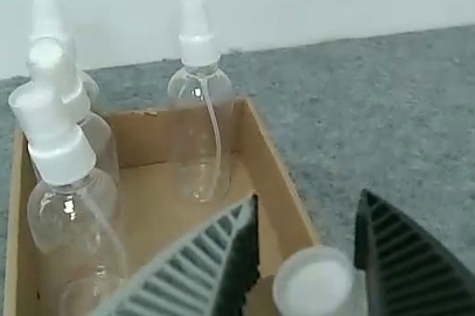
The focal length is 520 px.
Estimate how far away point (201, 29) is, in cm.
34.4
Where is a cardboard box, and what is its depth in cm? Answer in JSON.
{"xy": [158, 216], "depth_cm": 40.7}
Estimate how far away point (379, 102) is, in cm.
54.8
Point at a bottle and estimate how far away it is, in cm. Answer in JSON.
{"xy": [200, 90], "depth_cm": 36.9}
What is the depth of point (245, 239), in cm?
11.5
